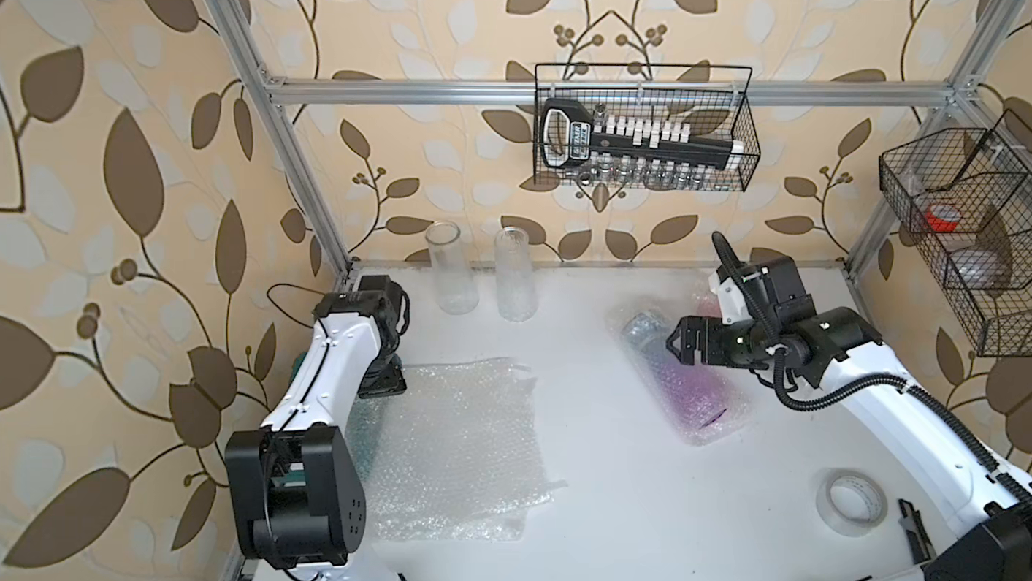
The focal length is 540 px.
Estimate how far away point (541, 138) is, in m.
0.87
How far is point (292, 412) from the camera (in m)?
0.49
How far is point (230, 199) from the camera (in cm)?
88.2
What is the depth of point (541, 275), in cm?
122.8
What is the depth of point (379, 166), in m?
1.08
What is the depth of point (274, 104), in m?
0.95
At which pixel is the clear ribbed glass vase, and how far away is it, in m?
(518, 298), 1.149 m
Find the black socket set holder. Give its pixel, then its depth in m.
(570, 132), 0.854 m
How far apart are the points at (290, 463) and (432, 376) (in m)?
0.50
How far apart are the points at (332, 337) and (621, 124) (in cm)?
53.1
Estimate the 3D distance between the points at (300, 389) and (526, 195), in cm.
70.8
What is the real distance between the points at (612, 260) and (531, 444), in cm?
50.9
